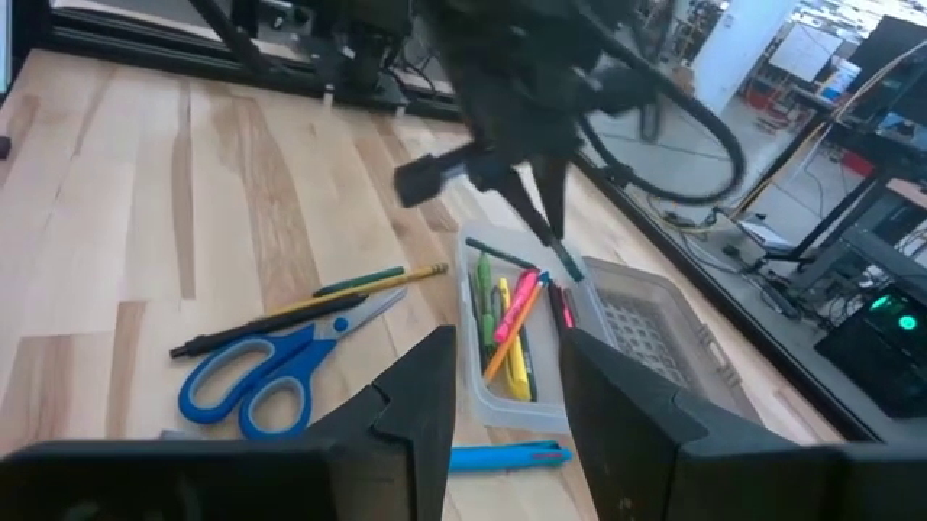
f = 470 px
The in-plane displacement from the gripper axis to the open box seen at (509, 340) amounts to 2.5cm right and 13.8cm down.
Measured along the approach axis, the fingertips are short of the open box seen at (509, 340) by 24.1cm.
